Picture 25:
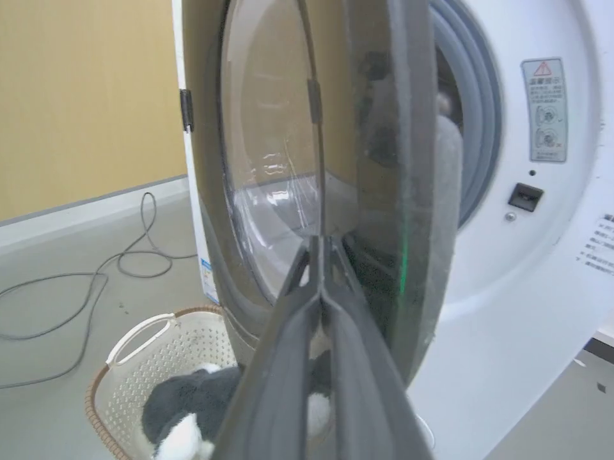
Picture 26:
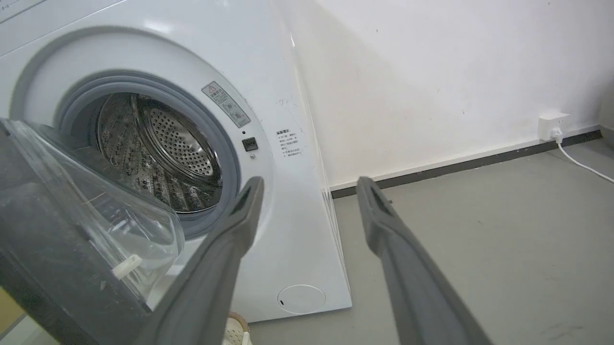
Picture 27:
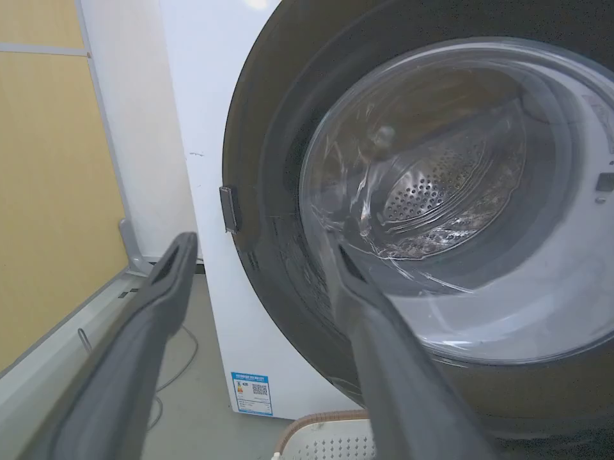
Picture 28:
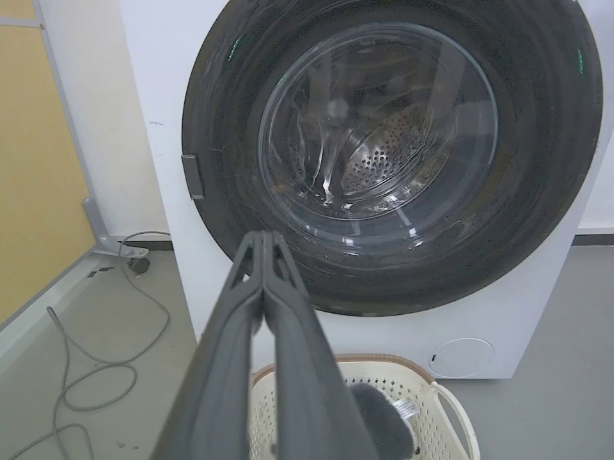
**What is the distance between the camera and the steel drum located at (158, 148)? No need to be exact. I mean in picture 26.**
0.80 m or so.

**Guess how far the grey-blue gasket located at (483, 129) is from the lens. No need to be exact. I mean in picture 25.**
About 0.27 m from the camera.

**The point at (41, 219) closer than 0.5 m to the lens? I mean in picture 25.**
nope

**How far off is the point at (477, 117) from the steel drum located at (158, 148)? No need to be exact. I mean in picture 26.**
Approximately 1.17 m.

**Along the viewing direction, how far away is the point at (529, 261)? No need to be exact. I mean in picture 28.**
The depth is 0.51 m.

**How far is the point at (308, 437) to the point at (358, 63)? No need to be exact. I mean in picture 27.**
I get 0.51 m.

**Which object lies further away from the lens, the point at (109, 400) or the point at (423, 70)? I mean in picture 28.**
The point at (109, 400) is further.

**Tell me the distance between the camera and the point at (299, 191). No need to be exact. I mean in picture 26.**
Around 0.43 m.

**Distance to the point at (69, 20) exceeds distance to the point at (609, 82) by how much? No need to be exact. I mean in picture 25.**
My estimate is 0.56 m.

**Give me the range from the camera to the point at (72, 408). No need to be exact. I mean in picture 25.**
About 0.55 m.

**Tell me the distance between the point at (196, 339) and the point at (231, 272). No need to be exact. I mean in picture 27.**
roughly 0.50 m

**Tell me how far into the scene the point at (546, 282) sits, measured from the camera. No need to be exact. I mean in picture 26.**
Approximately 0.52 m.

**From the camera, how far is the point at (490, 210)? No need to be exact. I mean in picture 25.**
The camera is 0.30 m from the point at (490, 210).

